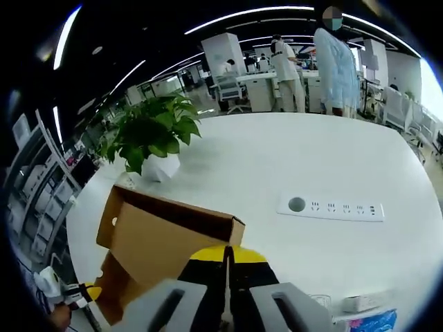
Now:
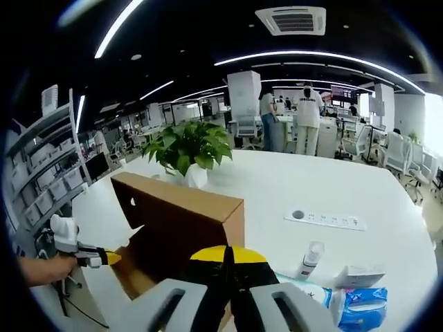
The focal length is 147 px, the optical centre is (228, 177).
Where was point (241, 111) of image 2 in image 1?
[221, 74]
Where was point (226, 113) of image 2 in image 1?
[207, 79]
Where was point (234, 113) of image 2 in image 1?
[215, 78]
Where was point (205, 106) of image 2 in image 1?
[185, 77]
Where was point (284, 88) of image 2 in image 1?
[265, 46]
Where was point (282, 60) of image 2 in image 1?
[258, 18]
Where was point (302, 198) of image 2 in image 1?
[301, 175]
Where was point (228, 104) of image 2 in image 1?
[208, 70]
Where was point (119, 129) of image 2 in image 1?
[102, 122]
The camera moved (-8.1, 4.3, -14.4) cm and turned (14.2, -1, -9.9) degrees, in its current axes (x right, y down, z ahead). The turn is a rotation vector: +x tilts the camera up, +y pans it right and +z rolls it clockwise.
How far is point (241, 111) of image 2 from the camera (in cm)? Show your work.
In image 1: (221, 74)
Lens distortion: too large to triangulate
Depth ≈ 513.2 cm
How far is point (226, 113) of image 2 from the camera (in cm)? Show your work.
In image 1: (207, 79)
Lens distortion: too large to triangulate
Depth ≈ 511.8 cm
